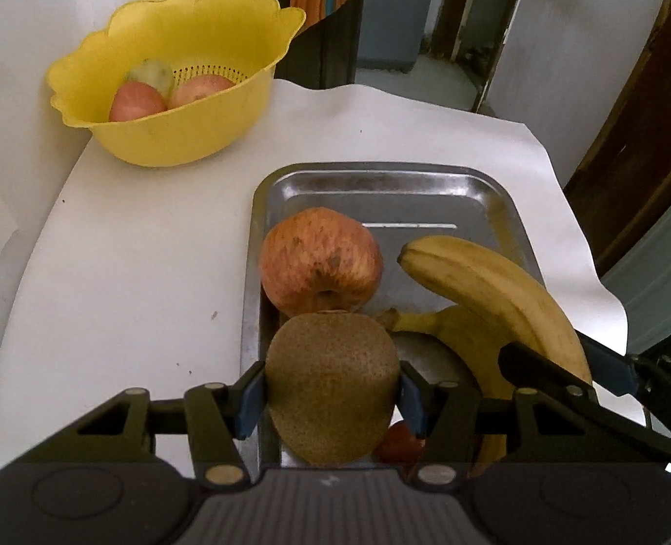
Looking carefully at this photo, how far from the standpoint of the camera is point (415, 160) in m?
0.31

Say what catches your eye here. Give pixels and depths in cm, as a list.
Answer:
- table [108,261]: 22.6 cm
- red apple [321,261]: 17.4 cm
- metal tray [376,187]: 27.8 cm
- pale green fruit [150,75]: 27.5 cm
- brown kiwi [331,388]: 12.0 cm
- yellow bowl [181,129]: 21.9 cm

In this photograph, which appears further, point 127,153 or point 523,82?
point 523,82

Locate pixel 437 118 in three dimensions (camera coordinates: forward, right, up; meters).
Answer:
(0.358, 0.111, 0.168)

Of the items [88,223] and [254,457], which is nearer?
[254,457]

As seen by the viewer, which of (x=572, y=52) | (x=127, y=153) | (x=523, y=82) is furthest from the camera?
(x=523, y=82)

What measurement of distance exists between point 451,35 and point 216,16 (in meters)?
2.12

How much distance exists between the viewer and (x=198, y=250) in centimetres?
24.0

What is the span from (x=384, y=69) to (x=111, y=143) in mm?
1785

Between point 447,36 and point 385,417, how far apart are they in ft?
7.78

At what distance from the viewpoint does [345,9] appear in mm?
905

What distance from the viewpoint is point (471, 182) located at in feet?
0.92

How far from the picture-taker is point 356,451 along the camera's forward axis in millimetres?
127

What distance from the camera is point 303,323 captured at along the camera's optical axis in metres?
0.14

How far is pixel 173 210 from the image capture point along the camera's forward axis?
256 mm

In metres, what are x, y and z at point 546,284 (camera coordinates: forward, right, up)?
(0.249, 0.166, -0.008)

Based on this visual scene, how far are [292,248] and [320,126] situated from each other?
0.19 metres

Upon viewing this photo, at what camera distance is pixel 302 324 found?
13.5cm
